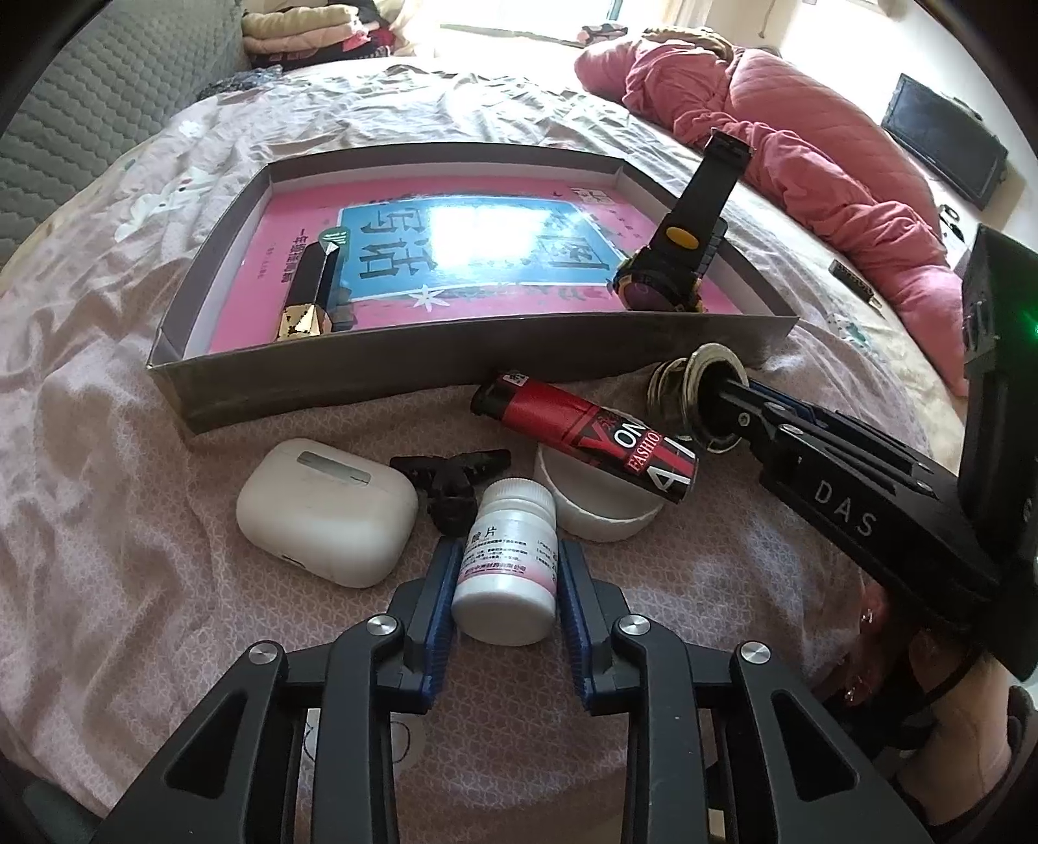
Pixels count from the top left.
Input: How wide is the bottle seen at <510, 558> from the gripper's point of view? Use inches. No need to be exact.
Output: 1 inch
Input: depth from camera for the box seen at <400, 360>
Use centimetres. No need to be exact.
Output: 13 centimetres
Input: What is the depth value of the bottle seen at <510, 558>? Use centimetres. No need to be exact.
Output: 10 centimetres
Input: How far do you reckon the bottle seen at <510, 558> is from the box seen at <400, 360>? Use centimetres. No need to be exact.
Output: 7 centimetres
